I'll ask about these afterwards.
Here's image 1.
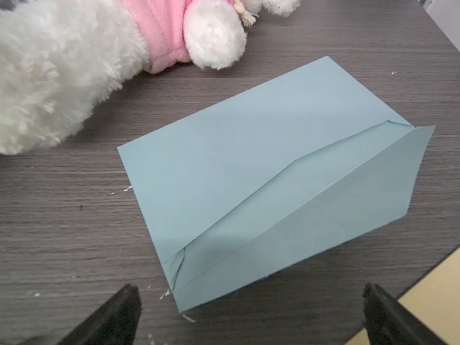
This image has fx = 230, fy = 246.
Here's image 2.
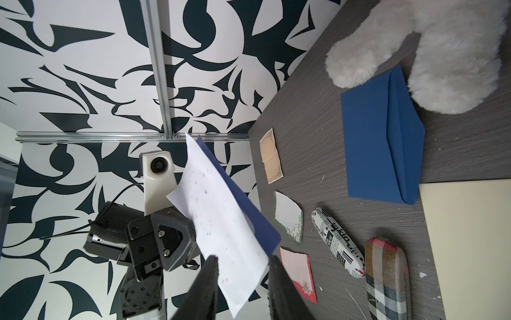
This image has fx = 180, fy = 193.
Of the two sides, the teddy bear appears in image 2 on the right.
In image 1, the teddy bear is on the left.
